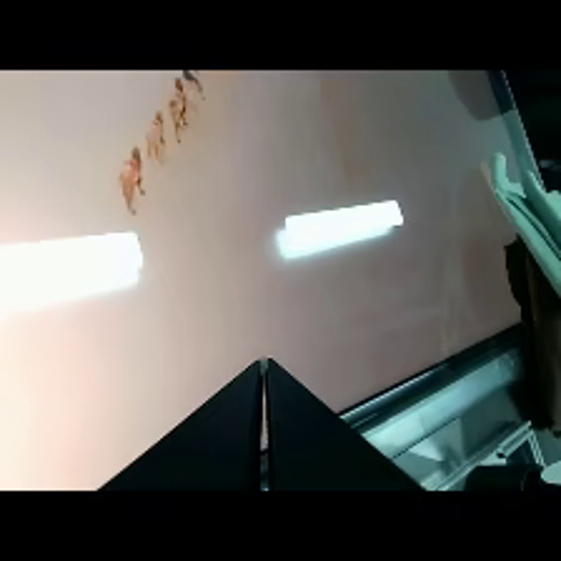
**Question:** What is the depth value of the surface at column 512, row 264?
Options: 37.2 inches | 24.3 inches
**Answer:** 37.2 inches

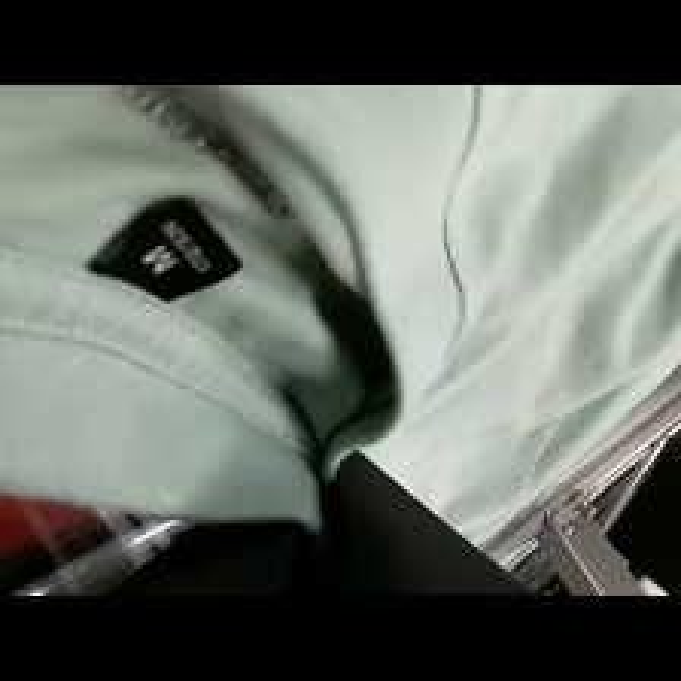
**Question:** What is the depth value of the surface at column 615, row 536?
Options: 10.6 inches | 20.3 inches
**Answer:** 20.3 inches

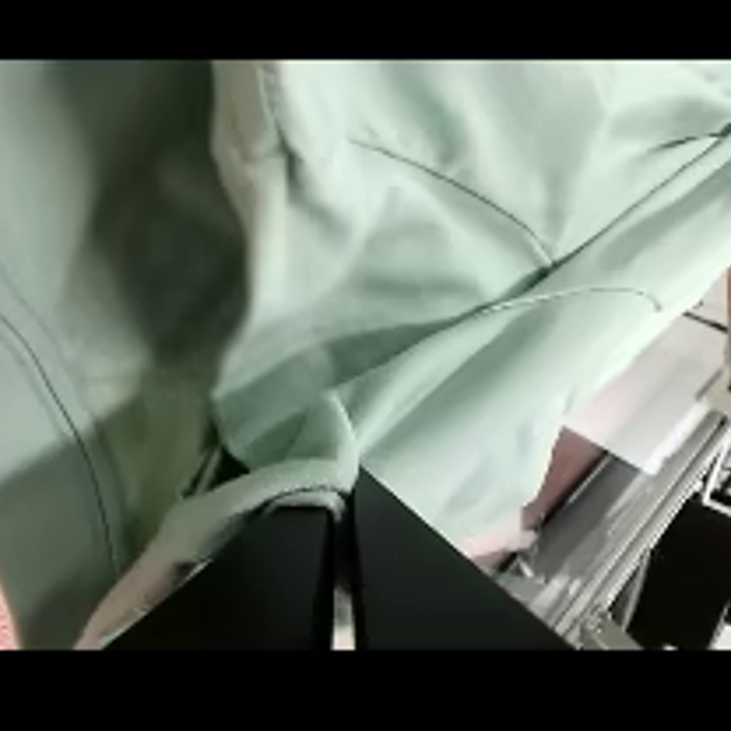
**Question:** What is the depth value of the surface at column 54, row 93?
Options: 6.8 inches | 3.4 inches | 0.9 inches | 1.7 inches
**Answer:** 6.8 inches

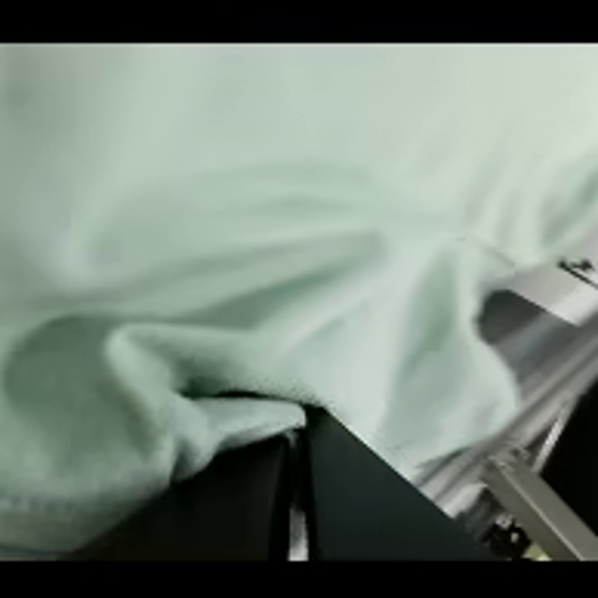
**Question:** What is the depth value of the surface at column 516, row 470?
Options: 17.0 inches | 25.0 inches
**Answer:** 17.0 inches

